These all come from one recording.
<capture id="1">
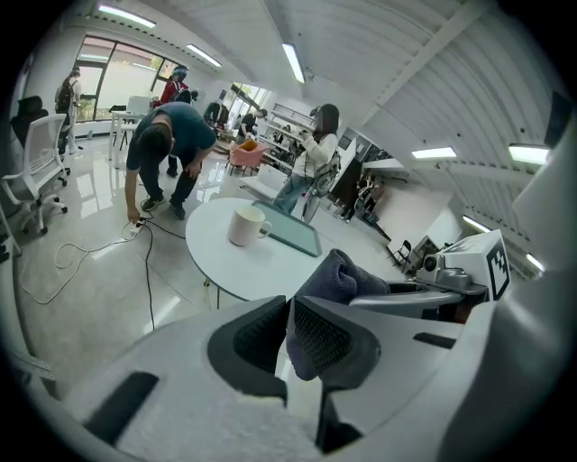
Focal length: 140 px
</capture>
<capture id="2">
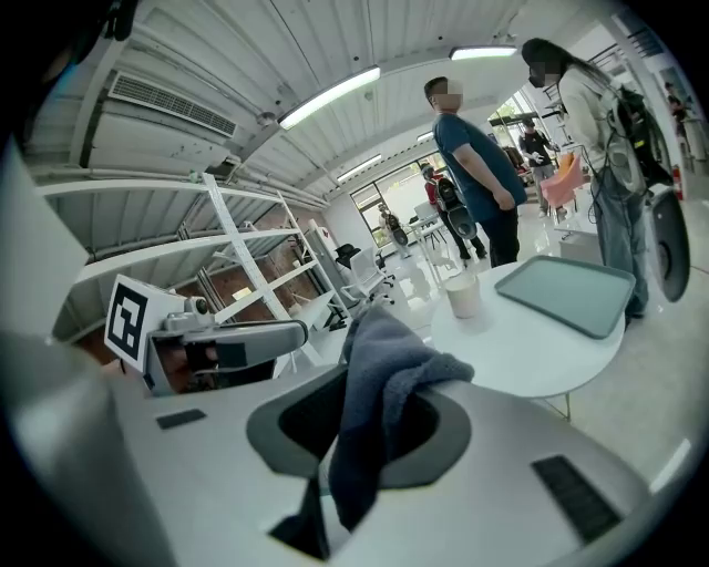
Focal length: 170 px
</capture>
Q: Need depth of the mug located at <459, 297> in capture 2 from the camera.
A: About 377 millimetres.
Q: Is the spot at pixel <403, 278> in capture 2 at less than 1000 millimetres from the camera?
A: No.
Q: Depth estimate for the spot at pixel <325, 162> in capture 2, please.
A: About 3025 millimetres.
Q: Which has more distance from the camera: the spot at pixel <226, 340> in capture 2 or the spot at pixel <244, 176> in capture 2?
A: The spot at pixel <244, 176> in capture 2.
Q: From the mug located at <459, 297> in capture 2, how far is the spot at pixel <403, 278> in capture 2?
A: About 2568 millimetres.
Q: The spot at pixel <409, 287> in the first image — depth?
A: About 117 millimetres.
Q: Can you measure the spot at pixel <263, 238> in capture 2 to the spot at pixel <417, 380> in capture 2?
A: About 1665 millimetres.
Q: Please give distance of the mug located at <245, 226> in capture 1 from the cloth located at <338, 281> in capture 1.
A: About 265 millimetres.
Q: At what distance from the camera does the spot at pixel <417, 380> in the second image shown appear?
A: About 64 millimetres.
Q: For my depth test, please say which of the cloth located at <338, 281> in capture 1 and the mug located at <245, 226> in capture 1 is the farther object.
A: The mug.
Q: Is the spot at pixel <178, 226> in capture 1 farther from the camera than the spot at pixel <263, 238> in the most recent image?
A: No.
